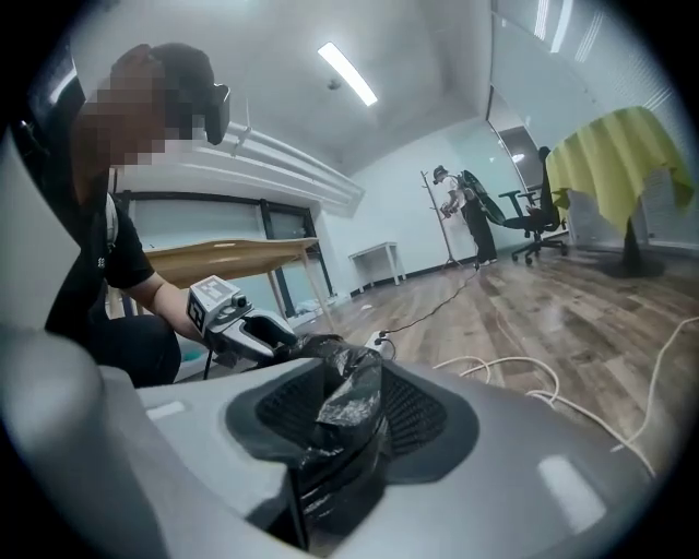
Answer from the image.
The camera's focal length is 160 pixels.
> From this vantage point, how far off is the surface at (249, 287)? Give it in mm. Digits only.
1831
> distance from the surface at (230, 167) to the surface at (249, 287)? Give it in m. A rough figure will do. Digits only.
1.50
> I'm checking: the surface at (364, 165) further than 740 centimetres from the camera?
No
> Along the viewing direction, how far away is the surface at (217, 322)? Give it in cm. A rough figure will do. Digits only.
22
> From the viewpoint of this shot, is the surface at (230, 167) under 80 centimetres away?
No
